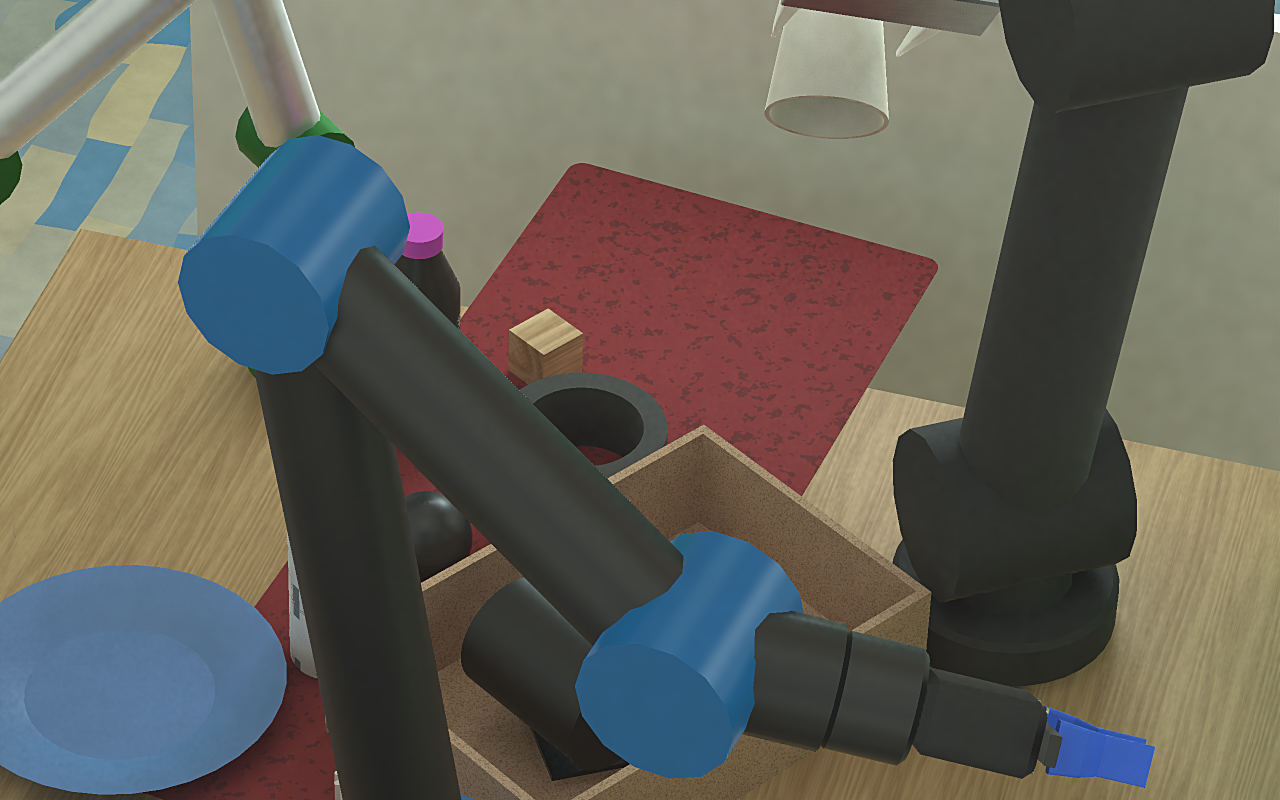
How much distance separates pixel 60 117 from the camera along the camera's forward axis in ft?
15.131

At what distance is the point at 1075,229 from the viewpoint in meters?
2.715

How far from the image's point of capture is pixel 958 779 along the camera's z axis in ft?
9.536

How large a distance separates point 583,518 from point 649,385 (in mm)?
803

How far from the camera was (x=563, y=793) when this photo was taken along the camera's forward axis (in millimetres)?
2883

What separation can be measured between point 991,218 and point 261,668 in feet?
2.300

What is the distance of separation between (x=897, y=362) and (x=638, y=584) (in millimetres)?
1135

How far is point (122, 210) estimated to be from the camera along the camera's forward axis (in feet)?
14.785

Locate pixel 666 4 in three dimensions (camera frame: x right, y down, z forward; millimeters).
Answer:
(18, -268, 3343)

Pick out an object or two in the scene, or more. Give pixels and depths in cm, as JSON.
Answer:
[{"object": "block", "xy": [544, 347], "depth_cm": 314.9}]

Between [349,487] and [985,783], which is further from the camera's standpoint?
[985,783]

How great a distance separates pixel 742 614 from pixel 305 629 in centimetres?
61.6

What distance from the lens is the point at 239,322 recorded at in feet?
7.941

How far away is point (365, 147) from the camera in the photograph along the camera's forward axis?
11.465 feet

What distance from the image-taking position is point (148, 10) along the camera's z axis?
294.8 centimetres

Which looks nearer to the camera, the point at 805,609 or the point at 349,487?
the point at 349,487

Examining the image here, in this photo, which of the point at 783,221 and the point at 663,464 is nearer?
the point at 663,464

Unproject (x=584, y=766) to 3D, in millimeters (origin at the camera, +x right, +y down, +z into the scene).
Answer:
(-32, 212, 2856)
